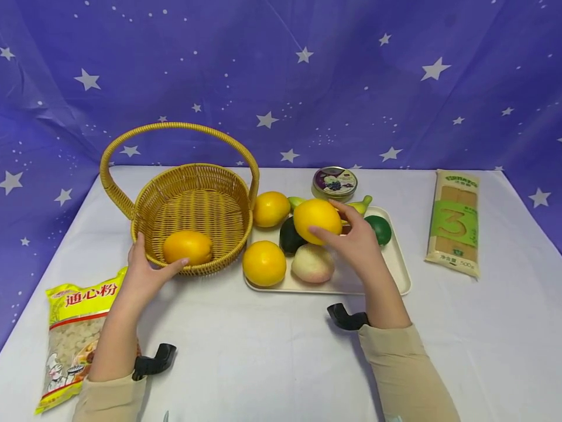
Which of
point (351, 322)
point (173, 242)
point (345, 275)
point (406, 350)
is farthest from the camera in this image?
point (345, 275)

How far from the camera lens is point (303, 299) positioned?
503mm

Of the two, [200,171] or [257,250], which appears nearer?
[257,250]

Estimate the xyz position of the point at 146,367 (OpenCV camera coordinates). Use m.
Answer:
(-0.186, 0.241, 0.360)

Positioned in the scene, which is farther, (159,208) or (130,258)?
(159,208)

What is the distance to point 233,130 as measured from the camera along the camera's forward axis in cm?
60.2

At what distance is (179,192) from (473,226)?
2.071 feet

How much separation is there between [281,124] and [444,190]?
407 millimetres

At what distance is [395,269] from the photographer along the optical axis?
1.792ft

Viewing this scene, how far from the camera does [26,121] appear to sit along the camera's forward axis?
1.456 feet

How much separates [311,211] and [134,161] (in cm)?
50.6

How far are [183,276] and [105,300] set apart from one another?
5.25 inches

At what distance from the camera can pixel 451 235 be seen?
585 mm

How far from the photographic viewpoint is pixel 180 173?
58.7 centimetres

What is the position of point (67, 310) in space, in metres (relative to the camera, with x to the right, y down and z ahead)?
(-0.339, 0.177, 0.401)

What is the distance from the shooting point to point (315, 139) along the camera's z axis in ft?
2.14

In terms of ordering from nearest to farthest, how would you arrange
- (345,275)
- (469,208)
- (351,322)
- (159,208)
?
(351,322) < (345,275) < (159,208) < (469,208)

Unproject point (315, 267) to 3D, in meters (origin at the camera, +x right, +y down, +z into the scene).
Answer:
(0.057, 0.105, 0.469)

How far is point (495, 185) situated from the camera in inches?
27.65

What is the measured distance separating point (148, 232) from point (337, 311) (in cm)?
39.2

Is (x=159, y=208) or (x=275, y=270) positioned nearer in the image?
(x=275, y=270)

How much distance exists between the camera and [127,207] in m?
0.48

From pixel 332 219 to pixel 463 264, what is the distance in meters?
0.28
